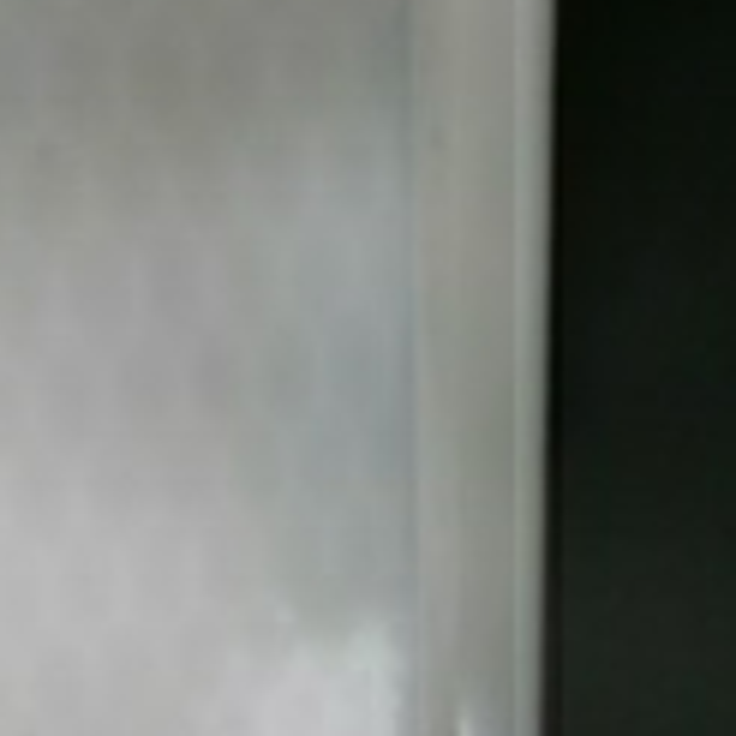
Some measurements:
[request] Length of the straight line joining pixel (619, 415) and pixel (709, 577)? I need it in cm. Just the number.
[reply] 1.8
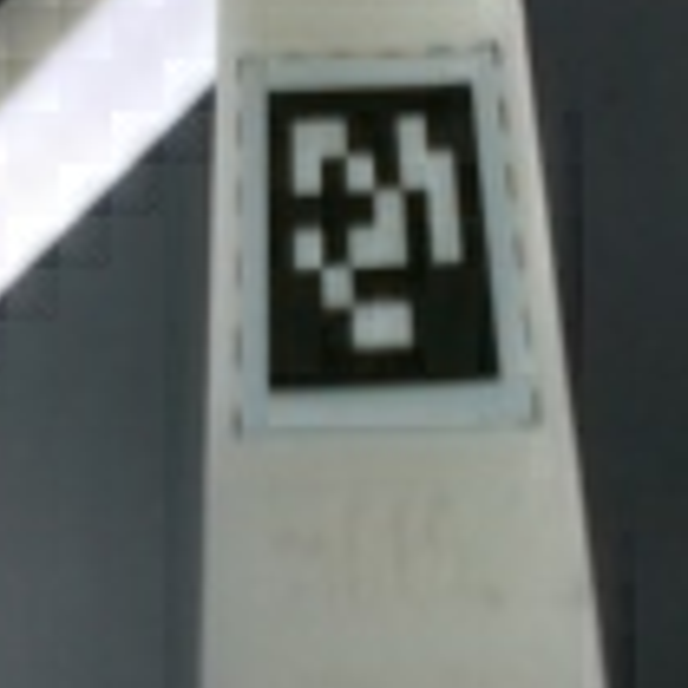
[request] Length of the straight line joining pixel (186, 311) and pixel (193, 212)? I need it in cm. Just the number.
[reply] 1.8
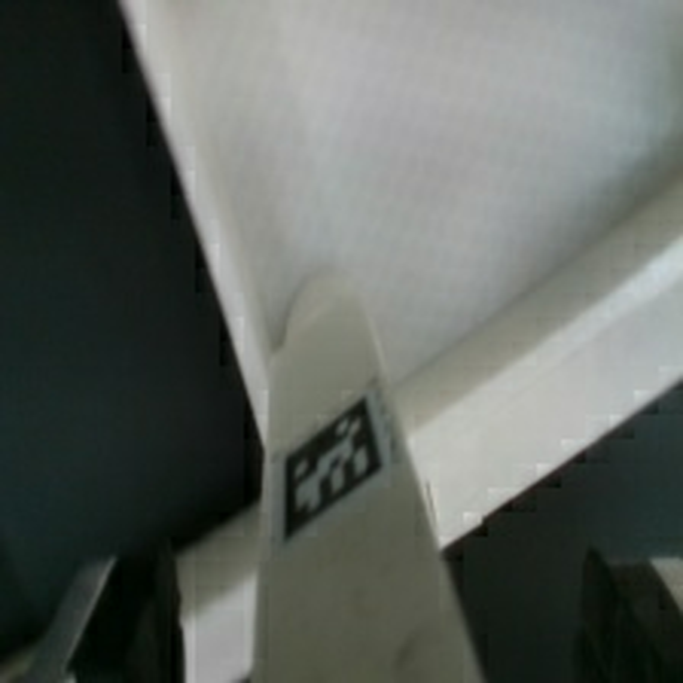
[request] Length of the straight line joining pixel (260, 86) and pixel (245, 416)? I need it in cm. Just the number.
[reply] 6.8
